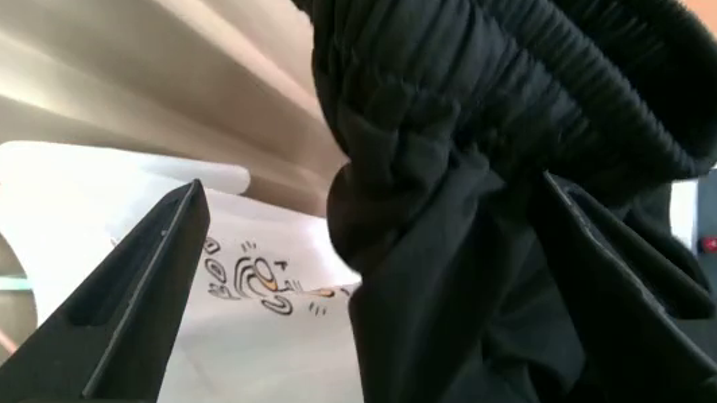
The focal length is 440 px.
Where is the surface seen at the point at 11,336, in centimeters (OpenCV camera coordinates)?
(-35.3, 13.8, 42.5)

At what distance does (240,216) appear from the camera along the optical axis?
0.658 metres

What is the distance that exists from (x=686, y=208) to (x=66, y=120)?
0.977 meters

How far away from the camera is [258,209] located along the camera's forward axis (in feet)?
2.384

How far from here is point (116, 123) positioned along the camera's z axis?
538 mm

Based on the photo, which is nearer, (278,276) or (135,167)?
(135,167)

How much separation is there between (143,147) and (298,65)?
1.760 ft

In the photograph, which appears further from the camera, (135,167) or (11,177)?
(135,167)

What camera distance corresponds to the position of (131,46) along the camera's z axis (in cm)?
59.0

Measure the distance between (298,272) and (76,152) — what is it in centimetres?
36.7

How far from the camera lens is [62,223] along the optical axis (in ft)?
1.234

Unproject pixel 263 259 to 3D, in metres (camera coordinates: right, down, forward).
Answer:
(-0.138, 0.084, 0.631)

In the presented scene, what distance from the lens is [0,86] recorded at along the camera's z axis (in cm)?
41.4

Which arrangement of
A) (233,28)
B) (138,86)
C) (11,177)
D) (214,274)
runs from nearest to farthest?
1. (11,177)
2. (214,274)
3. (138,86)
4. (233,28)

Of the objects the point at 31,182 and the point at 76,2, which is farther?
the point at 76,2

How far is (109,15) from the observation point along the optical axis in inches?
21.32

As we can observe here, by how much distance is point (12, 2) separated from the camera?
453 millimetres

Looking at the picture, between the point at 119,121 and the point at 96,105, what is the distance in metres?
0.031

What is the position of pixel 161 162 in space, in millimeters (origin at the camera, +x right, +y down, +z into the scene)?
(-260, -52, 567)

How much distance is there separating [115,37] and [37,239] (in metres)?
0.332

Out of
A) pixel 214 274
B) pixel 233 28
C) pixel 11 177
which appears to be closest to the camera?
pixel 11 177

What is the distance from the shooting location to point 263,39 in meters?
0.918

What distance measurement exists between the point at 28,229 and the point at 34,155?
111mm
